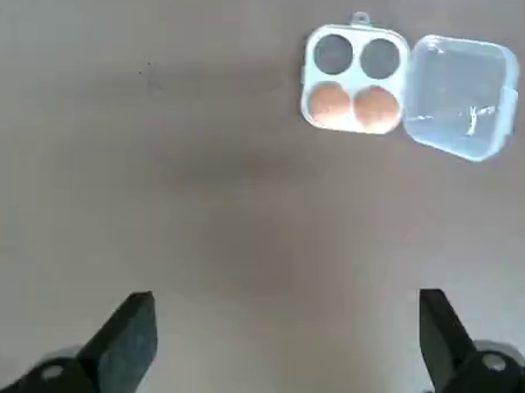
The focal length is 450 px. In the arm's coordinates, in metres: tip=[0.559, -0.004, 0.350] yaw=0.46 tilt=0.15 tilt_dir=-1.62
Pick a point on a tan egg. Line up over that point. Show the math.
Tan egg: pixel (377, 108)
Going straight down, the gripper lands at: (330, 117)
Error right in the image ≈ 0.047 m
Error up in the image ≈ 0.010 m
Image right, in the arm's axes = (cos(yaw), sin(yaw)) = (cos(0.46), sin(0.46)) = (0.896, 0.444)
Image up, in the arm's axes = (-sin(yaw), cos(yaw)) = (-0.444, 0.896)
Move = error right · image right + error up · image up = 0.047 · (0.896, 0.444) + 0.010 · (-0.444, 0.896) = (0.038, 0.030) m
Goal = tip + move = (0.559, -0.004) + (0.038, 0.030) = (0.597, 0.026) m
Distance to move = √(0.038² + 0.030²) = 0.048 m
Lined up to begin with (within 0.02 m)? 0.048 ≥ 0.02, so no
